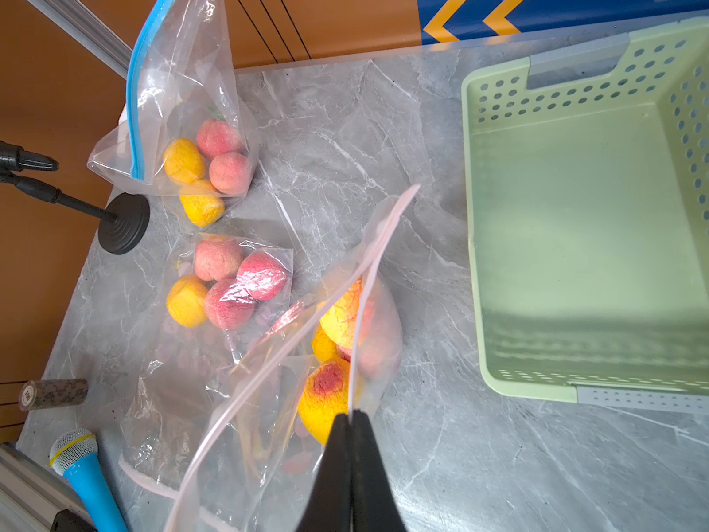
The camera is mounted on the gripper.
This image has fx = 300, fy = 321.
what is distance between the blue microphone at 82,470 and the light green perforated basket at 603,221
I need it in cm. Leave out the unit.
72.2
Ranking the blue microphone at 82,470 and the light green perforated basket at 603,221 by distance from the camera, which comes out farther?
blue microphone
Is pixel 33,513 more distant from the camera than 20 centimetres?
Yes
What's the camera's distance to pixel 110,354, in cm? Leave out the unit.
49.9
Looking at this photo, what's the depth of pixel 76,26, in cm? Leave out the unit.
54.3
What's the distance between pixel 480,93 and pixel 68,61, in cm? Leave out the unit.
73.5
